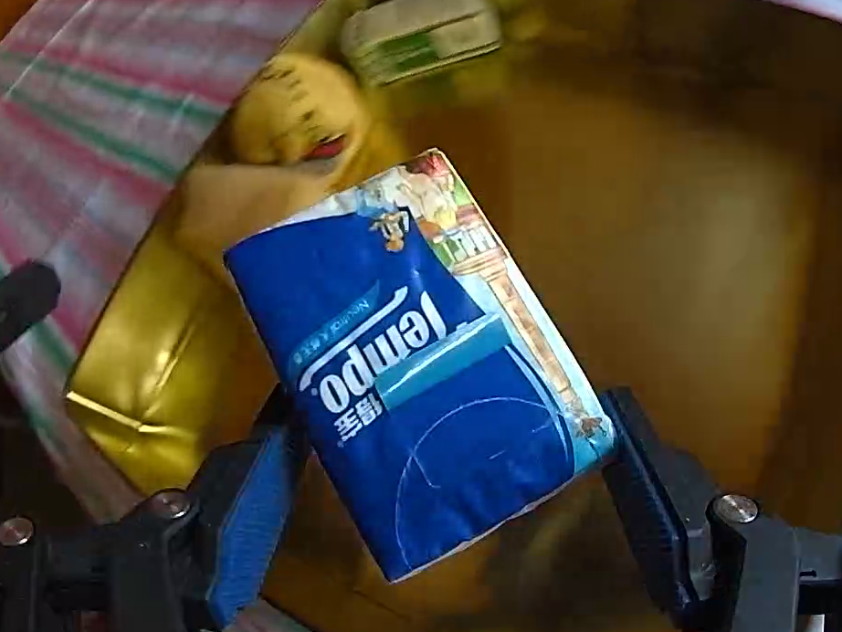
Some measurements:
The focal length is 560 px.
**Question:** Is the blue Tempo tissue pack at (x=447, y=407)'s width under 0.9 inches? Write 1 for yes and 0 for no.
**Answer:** 0

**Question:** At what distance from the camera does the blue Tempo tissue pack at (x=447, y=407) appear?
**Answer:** about 3.6 inches

